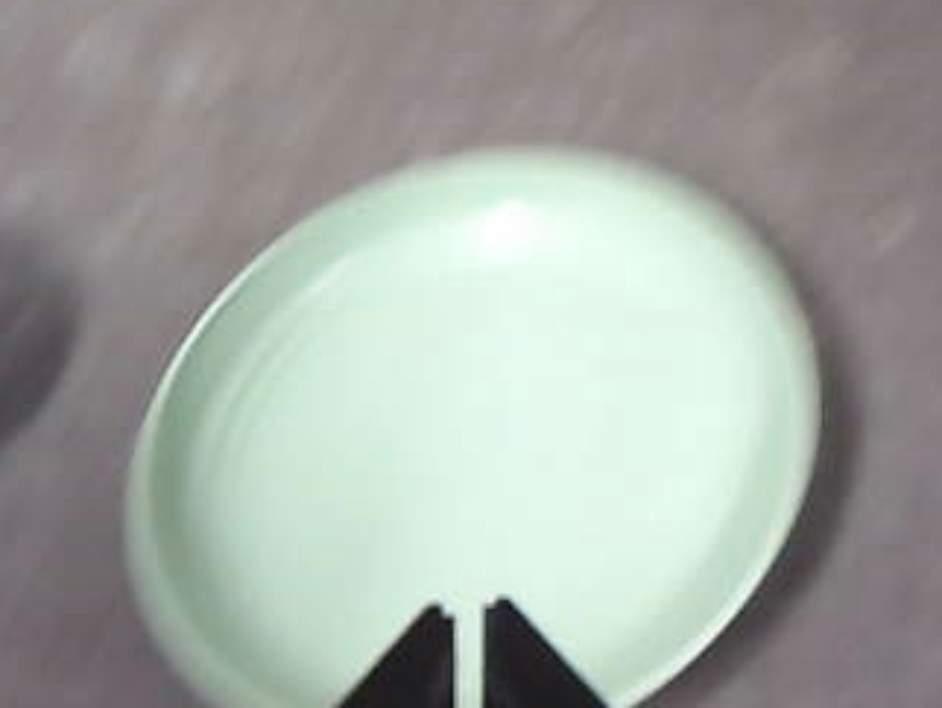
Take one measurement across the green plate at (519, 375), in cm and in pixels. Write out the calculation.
Actual size: about 20.2 cm
Edge pixels: (135, 579), (807, 331)
Size in the image = sqrt((807 - 135)^2 + (579 - 331)^2) = 716 px
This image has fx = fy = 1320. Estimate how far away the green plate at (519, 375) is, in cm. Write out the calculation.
Distance = focal length * actual size / size in the image = 1320 * 20.2 / 716 = 37.2 cm
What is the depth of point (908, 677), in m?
0.324
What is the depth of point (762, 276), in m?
0.384
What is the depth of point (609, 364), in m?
0.401
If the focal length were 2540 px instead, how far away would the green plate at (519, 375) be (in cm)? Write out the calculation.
Distance = focal length * actual size / size in the image = 2540 * 20.2 / 716 = 71.7 cm
